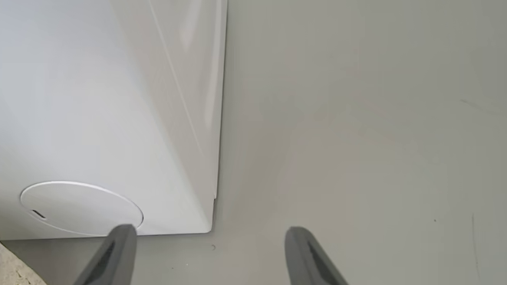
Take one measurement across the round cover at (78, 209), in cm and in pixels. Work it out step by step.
True size ~ 10.2 cm
Endpoints: (20, 204), (142, 216)
Apparent size = sqrt((142 - 20)**2 + (216 - 204)**2) = 123 px
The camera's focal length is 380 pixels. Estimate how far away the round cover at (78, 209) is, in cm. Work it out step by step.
Depth = focal length * true size / apparent size = 380 * 10.2 / 123 = 31.5 cm
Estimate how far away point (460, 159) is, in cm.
33.9
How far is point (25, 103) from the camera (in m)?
0.204
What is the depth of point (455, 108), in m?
0.367
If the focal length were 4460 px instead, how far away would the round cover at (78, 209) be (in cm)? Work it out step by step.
Depth = focal length * true size / apparent size = 4460 * 10.2 / 123 = 369.9 cm
